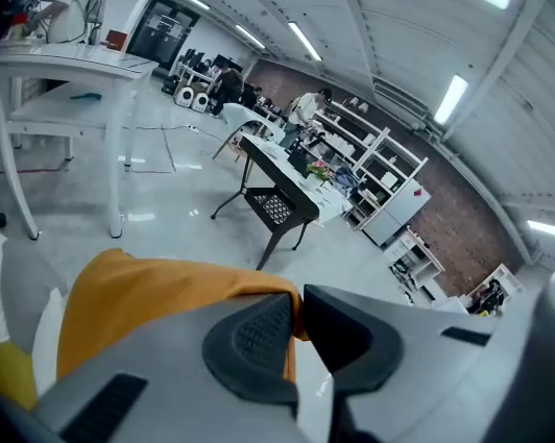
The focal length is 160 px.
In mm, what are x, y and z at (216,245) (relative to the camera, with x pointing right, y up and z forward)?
(-413, -164, 1050)

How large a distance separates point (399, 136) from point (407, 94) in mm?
1024

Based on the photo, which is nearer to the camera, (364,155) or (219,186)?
(219,186)

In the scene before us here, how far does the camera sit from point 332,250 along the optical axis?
1838mm

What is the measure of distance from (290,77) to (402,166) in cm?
443.3

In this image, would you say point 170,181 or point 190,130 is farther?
point 190,130

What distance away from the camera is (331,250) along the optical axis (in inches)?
72.06

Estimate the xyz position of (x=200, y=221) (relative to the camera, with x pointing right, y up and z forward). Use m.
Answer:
(-0.556, -0.005, 1.108)

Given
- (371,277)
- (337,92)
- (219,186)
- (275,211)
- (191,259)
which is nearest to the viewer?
(191,259)

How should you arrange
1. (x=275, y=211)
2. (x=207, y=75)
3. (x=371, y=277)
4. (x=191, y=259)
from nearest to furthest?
(x=191, y=259) → (x=275, y=211) → (x=371, y=277) → (x=207, y=75)

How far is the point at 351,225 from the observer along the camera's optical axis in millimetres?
2976

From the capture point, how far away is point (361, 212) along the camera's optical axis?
2859 mm

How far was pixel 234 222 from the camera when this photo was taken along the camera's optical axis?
1299mm

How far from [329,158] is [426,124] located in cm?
228.9

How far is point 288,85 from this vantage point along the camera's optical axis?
4.076 meters

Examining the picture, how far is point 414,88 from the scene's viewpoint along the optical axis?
5.398ft

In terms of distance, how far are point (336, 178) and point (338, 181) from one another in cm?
4.9

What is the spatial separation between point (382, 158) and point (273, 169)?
3.077m

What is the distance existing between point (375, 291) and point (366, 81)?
172.27 inches

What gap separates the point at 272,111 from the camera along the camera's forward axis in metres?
4.535

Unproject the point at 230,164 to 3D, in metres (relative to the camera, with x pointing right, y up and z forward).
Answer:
(-0.637, 0.746, 1.982)

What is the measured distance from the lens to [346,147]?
121.00 inches

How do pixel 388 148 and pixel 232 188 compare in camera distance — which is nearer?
pixel 232 188
